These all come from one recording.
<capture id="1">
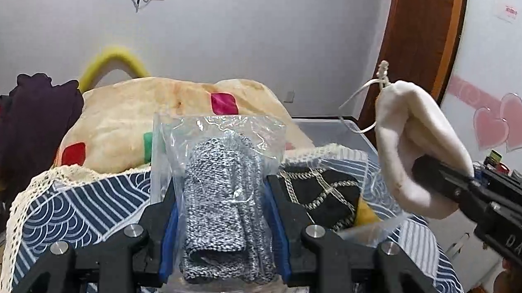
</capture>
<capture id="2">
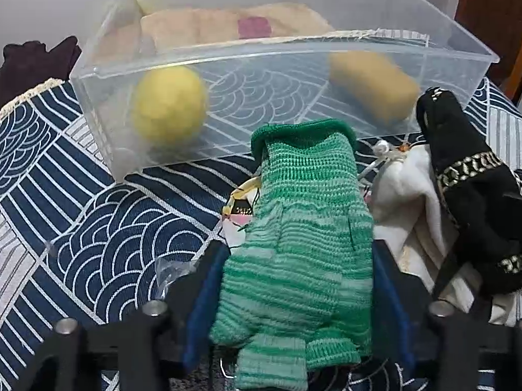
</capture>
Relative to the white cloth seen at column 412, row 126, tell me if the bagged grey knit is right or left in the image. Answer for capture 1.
left
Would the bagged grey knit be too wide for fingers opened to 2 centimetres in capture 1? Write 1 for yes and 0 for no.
1
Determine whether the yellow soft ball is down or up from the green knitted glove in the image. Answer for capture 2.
up
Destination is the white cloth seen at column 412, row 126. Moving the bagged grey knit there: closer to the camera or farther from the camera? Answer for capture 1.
farther
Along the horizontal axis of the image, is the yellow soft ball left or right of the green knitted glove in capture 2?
left
